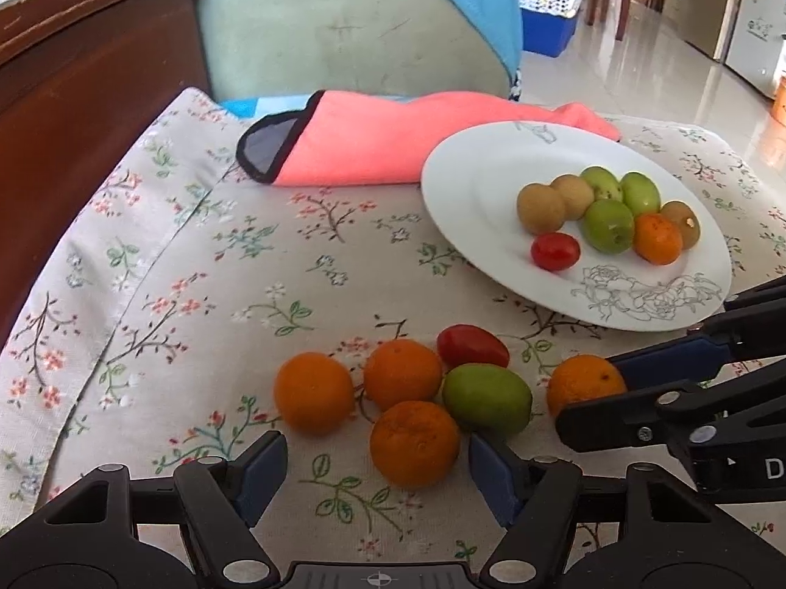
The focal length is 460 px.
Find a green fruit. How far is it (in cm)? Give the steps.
Location: (487, 399)
Endpoints: (442, 389), (531, 407)
Size in the image = sqrt((531 - 442)**2 + (407 - 389)**2) = 91 px
Real size ~ 3.4 cm
Distance from the camera = focal length * real size / size in the image = 460 * 3.4 / 91 = 17.2 cm
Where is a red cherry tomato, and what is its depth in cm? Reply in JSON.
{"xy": [554, 250], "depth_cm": 21.4}
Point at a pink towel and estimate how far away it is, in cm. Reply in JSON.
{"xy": [348, 137], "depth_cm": 27.9}
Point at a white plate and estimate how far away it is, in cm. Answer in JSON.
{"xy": [473, 176], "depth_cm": 27.1}
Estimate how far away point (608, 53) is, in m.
1.634
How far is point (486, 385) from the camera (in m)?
0.162
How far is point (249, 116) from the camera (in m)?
0.379
